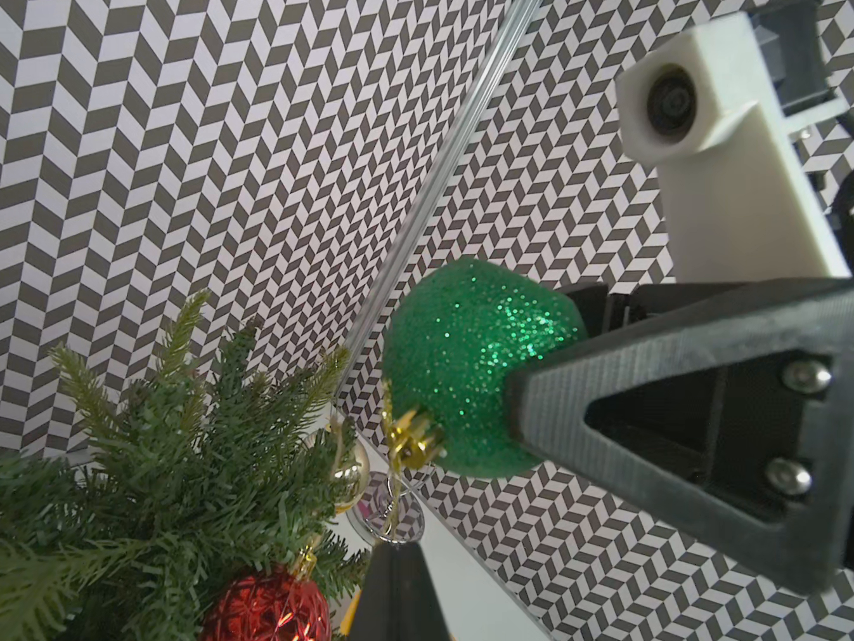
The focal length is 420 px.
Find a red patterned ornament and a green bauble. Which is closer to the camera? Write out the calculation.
Red patterned ornament: at (270, 617), depth ~ 16.1 cm
Green bauble: at (477, 320), depth ~ 10.0 cm
Depths: 10.0 < 16.1
Answer: green bauble
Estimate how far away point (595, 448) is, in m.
0.091
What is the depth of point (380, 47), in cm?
53.8
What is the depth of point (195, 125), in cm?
42.6
